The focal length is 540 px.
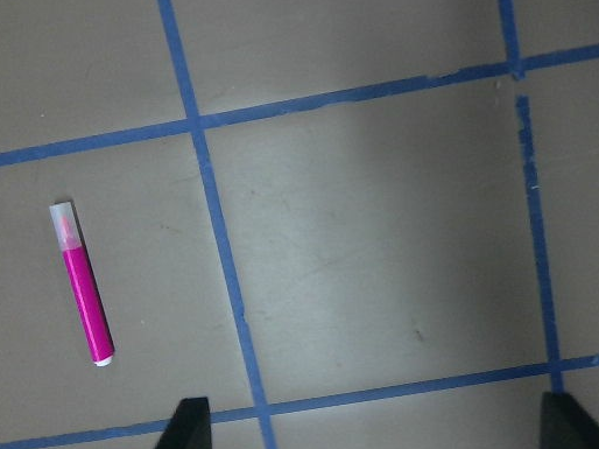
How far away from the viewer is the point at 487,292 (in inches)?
16.59

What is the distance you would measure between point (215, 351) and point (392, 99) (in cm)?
24.6

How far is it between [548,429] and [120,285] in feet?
1.212

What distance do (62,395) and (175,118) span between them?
255 mm

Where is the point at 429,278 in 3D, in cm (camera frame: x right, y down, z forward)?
(10.3, 4.2, 42.3)

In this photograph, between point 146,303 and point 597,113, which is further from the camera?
point 146,303

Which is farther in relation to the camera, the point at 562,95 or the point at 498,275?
the point at 498,275

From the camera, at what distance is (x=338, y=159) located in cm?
40.8

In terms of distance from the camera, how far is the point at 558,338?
425 millimetres

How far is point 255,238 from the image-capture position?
16.81 inches

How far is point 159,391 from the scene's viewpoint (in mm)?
463

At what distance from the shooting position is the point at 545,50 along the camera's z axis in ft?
1.240

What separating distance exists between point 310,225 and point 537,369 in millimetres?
219

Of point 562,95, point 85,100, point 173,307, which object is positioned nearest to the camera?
point 562,95

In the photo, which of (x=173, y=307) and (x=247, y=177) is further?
(x=173, y=307)

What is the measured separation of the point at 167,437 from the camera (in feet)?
0.412

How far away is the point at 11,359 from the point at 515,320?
416 millimetres

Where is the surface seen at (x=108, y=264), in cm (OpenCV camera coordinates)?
(-15.1, 3.1, 44.1)

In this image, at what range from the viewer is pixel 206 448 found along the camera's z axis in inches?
5.70

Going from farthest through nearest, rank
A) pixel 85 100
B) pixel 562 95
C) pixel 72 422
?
pixel 72 422 > pixel 85 100 > pixel 562 95

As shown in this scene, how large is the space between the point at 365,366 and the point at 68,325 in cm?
24.5

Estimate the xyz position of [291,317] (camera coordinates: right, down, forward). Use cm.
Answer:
(-0.6, 7.5, 43.9)

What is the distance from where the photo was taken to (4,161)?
42.8 centimetres
